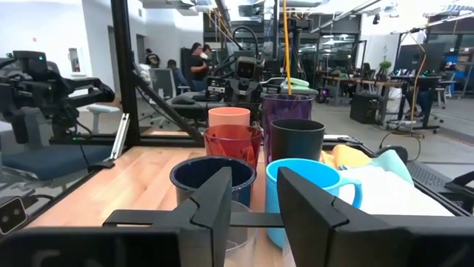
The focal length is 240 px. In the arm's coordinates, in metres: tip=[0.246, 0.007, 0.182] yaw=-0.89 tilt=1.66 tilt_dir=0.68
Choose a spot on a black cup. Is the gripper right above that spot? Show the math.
Black cup: pixel (297, 133)
Going straight down, the gripper lands: below the picture
Offset right in the picture ≈ 0.073 m
Offset up in the picture ≈ 0.206 m
Picture right, in the arm's axes = (cos(yaw), sin(yaw)) = (cos(-0.89), sin(-0.89)) = (0.629, -0.777)
Picture up, in the arm's axes = (-sin(yaw), cos(yaw)) = (0.777, 0.629)
Move = offset right × picture right + offset up × picture up = 0.073 × (0.629, -0.777) + 0.206 × (0.777, 0.629) = (0.206, 0.073) m
Target = tip + move = (0.246, 0.007) + (0.206, 0.073) = (0.452, 0.080) m
Distance to move = √(0.206² + 0.073²) = 0.219 m
Lined up (within 0.02 m)? 0.219 ≥ 0.02, so no
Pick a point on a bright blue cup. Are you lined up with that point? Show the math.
Bright blue cup: pixel (321, 174)
Going straight down, the gripper lands: below the picture
Offset right in the picture ≈ 0.101 m
Offset up in the picture ≈ 0.179 m
Picture right, in the arm's axes = (cos(yaw), sin(yaw)) = (cos(-0.89), sin(-0.89)) = (0.629, -0.777)
Picture up, in the arm's axes = (-sin(yaw), cos(yaw)) = (0.777, 0.629)
Move = offset right × picture right + offset up × picture up = 0.101 × (0.629, -0.777) + 0.179 × (0.777, 0.629) = (0.203, 0.034) m
Target = tip + move = (0.246, 0.007) + (0.203, 0.034) = (0.449, 0.041) m
Distance to move = √(0.203² + 0.034²) = 0.206 m
Lined up (within 0.02 m)? 0.206 ≥ 0.02, so no
